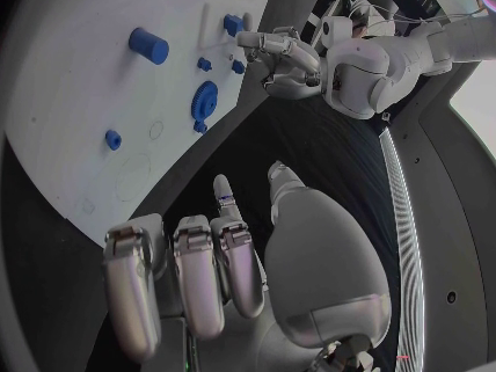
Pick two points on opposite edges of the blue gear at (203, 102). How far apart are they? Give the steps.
Real size ≈ 7.8 cm
Opposite edges: (195, 129), (211, 81)
Apparent size = √((211 - 195)² + (129 - 81)²) = 51 px
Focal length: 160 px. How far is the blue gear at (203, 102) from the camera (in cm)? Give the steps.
Distance = focal length × real size / apparent size = 160 × 7.8 / 51 = 24.5 cm
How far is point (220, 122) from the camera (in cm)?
37.8
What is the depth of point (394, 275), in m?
1.06
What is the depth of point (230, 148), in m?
0.85
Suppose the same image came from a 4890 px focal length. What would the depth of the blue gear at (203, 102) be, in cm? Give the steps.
Distance = focal length × real size / apparent size = 4890 × 7.8 / 51 = 747.9 cm
